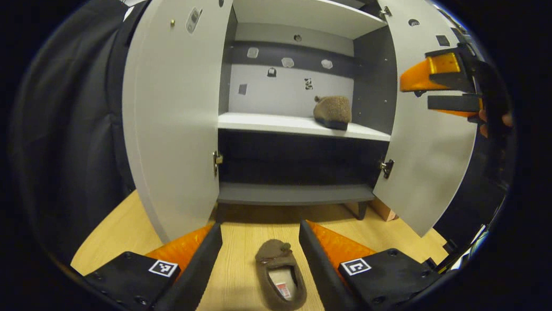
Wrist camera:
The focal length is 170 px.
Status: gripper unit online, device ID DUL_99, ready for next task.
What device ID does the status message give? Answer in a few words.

The device ID is DUL_99.

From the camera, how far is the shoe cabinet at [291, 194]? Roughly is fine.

48 cm

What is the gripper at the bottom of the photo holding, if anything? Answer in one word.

Nothing

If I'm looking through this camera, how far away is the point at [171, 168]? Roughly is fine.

16 cm

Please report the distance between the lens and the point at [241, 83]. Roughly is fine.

64 cm

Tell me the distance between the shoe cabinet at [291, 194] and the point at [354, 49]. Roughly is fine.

77 cm

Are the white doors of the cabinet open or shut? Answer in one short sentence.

The cabinet doors are open.

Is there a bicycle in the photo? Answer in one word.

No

